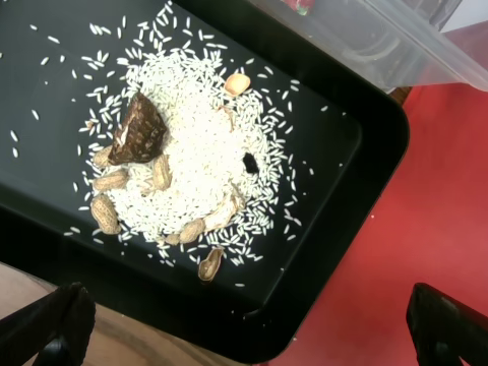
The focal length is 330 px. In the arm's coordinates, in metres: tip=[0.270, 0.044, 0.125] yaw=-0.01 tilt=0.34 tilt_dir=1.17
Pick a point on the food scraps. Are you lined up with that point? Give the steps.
Food scraps: at (180, 173)
Spot straight below the gripper: (224, 206)
Offset right in the image ≈ -0.028 m
Offset up in the image ≈ 0.023 m
Image right, in the arm's axes = (cos(yaw), sin(yaw)) = (cos(-0.01), sin(-0.01)) = (1.000, -0.010)
Image up, in the arm's axes = (-sin(yaw), cos(yaw)) = (0.010, 1.000)
Move = offset right × image right + offset up × image up = -0.028 × (1.000, -0.010) + 0.023 × (0.010, 1.000) = (-0.028, 0.023) m
New position = tip + move = (0.270, 0.044) + (-0.028, 0.023) = (0.242, 0.067) m
Length of the move = √((-0.028)² + 0.023²) = 0.036 m
Lined up (within 0.02 m)? 0.036 ≥ 0.02, so no
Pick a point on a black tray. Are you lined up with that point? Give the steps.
Black tray: at (7, 122)
Spot straight below the gripper: (224, 206)
Offset right in the image ≈ -0.133 m
Offset up in the image ≈ 0.056 m
Image right, in the arm's axes = (cos(yaw), sin(yaw)) = (cos(-0.01), sin(-0.01)) = (1.000, -0.010)
Image up, in the arm's axes = (-sin(yaw), cos(yaw)) = (0.010, 1.000)
Move = offset right × image right + offset up × image up = -0.133 × (1.000, -0.010) + 0.056 × (0.010, 1.000) = (-0.132, 0.057) m
New position = tip + move = (0.270, 0.044) + (-0.132, 0.057) = (0.138, 0.101) m
Length of the move = √((-0.132)² + 0.057²) = 0.144 m
Lined up (within 0.02 m)? 0.144 ≥ 0.02, so no
